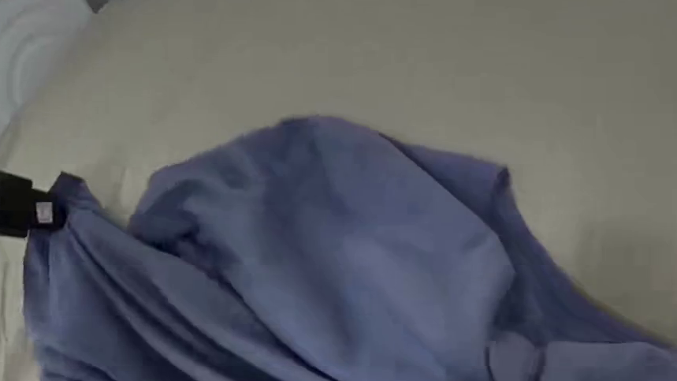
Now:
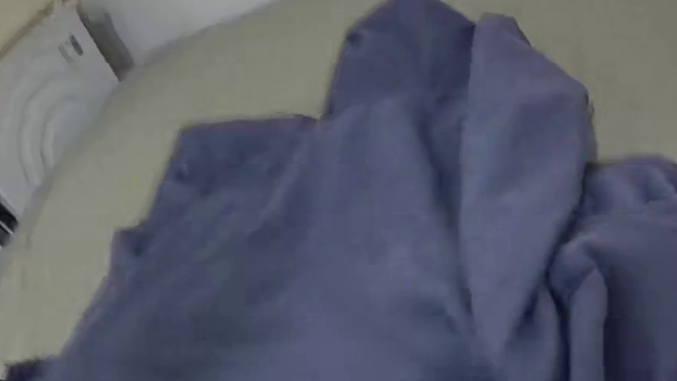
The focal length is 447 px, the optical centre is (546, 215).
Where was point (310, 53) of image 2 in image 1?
[294, 44]
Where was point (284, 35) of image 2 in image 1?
[267, 5]
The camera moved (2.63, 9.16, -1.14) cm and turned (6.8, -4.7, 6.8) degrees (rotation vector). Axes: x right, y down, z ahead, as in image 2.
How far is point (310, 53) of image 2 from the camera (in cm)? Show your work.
Same point in image 1: (294, 44)
Lens distortion: too large to triangulate
Depth by eye ≈ 47.3 cm
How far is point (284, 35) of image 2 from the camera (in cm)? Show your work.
Same point in image 1: (267, 5)
Lens distortion: too large to triangulate
Depth by eye ≈ 57.6 cm
